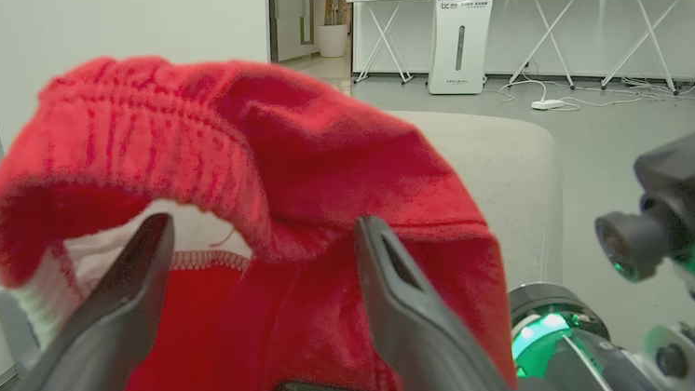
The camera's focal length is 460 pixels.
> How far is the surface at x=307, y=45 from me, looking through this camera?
471.2 centimeters or so.
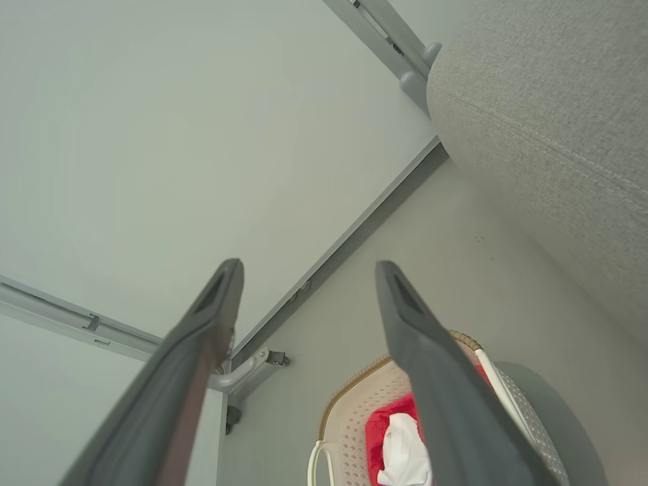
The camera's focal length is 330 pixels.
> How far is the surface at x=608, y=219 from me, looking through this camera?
20.8 centimeters or so.
